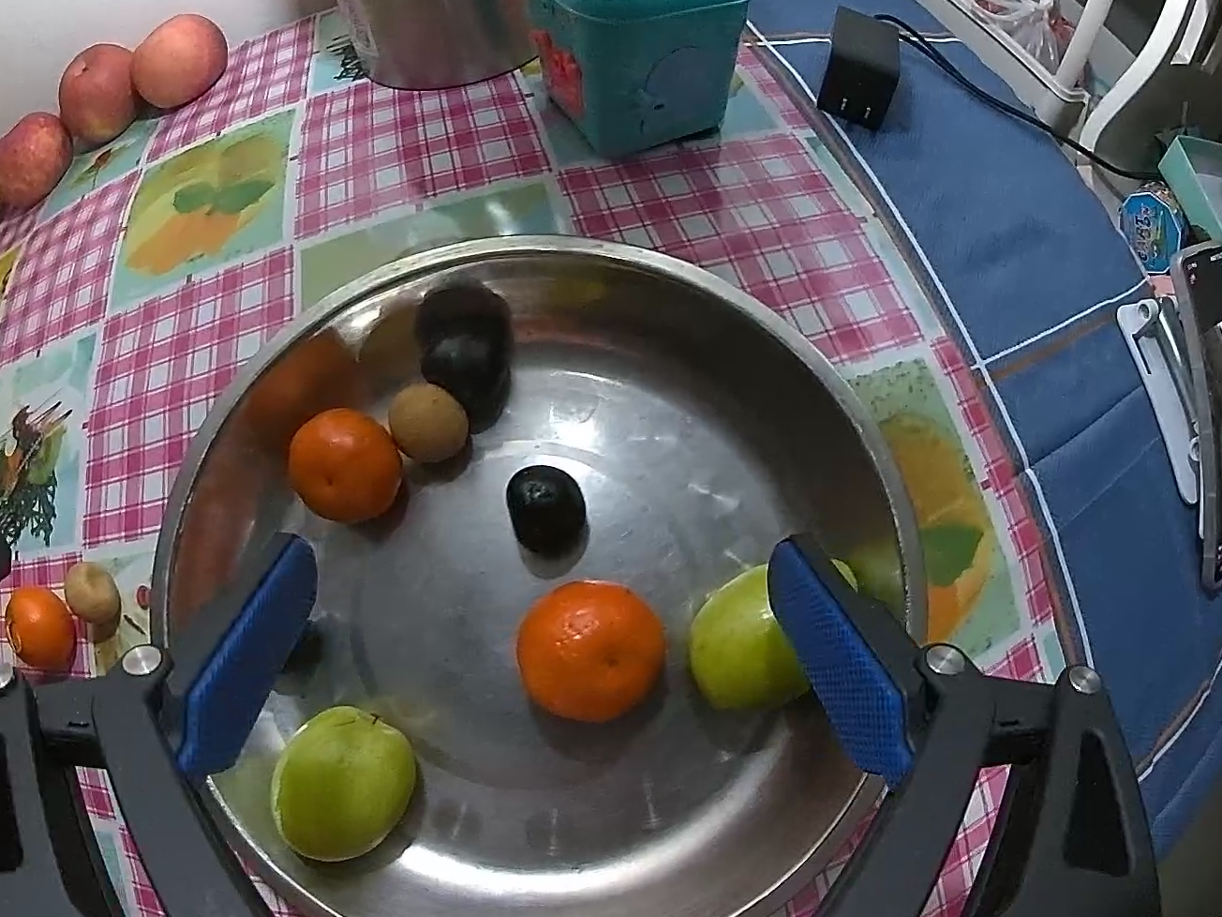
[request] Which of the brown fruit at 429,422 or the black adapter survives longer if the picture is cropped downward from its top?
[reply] The brown fruit
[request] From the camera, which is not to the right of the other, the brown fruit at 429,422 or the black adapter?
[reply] The brown fruit
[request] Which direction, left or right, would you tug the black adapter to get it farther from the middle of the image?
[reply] Right
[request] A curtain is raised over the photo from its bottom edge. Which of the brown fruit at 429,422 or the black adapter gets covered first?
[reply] The brown fruit
